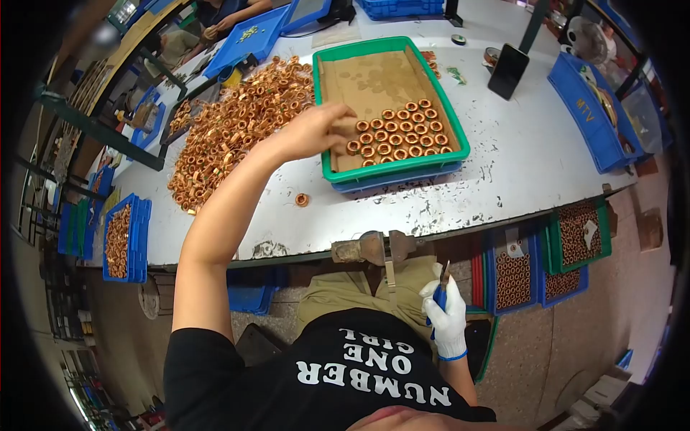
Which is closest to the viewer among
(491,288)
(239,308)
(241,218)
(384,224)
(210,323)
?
(210,323)

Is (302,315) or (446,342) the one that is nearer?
(446,342)

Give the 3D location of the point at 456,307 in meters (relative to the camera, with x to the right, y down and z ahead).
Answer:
(0.174, 0.148, 0.305)

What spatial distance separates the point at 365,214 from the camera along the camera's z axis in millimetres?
432

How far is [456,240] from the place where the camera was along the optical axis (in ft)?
3.404

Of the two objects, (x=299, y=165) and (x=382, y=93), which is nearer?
(x=382, y=93)

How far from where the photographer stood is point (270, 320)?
3.807 ft

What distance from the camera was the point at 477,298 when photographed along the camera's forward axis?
90.2 cm

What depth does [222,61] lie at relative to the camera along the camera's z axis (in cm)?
72.8

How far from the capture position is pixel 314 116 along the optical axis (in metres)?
0.278

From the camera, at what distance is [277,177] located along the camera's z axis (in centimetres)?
49.5

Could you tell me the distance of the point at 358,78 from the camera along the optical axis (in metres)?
0.438

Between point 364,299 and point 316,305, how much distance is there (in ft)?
0.454

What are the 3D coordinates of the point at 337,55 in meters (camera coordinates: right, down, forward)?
(-0.029, -0.405, 0.452)

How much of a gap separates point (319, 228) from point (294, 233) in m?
0.058

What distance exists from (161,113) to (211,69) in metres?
0.389

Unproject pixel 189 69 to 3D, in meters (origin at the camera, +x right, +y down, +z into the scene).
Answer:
(-0.935, -0.856, 0.817)

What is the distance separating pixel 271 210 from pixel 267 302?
0.671m

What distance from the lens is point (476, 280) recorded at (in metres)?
0.913

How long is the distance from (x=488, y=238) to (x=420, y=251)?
45.5 centimetres

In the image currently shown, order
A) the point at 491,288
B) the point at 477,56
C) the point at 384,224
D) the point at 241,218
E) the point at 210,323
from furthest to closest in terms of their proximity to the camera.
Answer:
the point at 491,288, the point at 477,56, the point at 384,224, the point at 241,218, the point at 210,323

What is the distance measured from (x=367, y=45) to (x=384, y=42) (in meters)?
0.043
